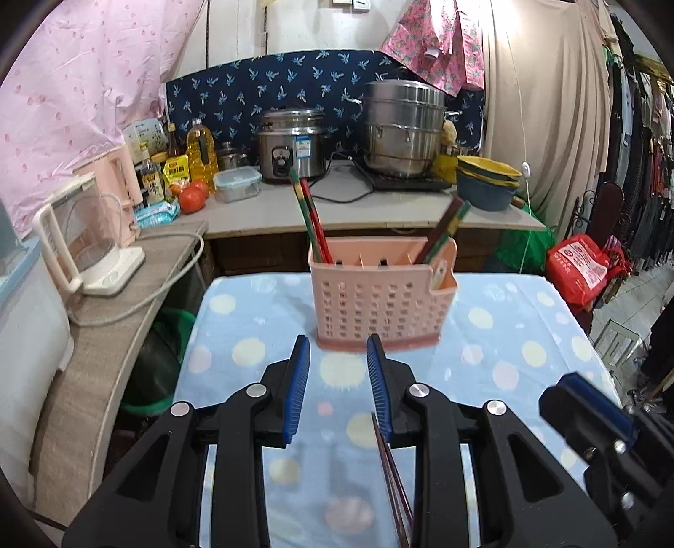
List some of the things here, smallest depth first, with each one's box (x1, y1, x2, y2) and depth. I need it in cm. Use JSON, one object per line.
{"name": "chopstick", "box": [423, 201, 472, 264], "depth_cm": 26.1}
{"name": "chopstick", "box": [413, 196, 464, 264], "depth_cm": 26.1}
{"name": "chopstick", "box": [290, 167, 324, 263], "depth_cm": 29.1}
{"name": "pink plastic basket", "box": [309, 237, 458, 351], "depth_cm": 29.5}
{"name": "chopstick", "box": [300, 179, 334, 264], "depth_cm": 32.6}
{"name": "red tomato", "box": [178, 184, 206, 214], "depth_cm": 67.2}
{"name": "stainless steel steamer pot", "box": [362, 80, 445, 178], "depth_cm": 67.3}
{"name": "clear plastic container", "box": [213, 166, 262, 203], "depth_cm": 71.7}
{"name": "cooking oil bottle", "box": [186, 118, 218, 194], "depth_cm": 74.7}
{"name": "silver rice cooker", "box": [258, 108, 326, 182], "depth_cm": 75.4}
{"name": "yellow bowl", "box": [457, 156, 522, 180], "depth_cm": 81.3}

